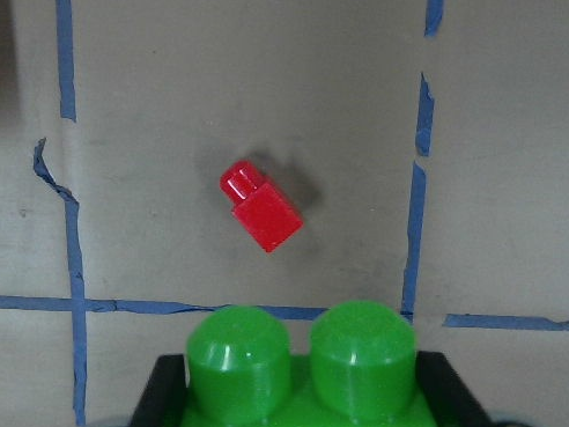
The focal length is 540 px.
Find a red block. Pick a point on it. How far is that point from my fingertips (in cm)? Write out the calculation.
Where the fingertips would meet: at (298, 377), depth ≈ 16.0 cm
Red block: at (263, 210), depth ≈ 34.3 cm
Ahead = object depth - fingertip depth = 34.3 - 16.0 = 18.3 cm
Right of the fingertips ≈ -0.9 cm
Down from the fingertips ≈ -4.1 cm
Total distance = √(ahead² + right² + down²) = √(18.3² + (-0.9)² + (-4.1)²) = 18.8 cm
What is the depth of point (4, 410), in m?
0.412
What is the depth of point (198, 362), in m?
0.133
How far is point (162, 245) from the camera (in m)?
0.381
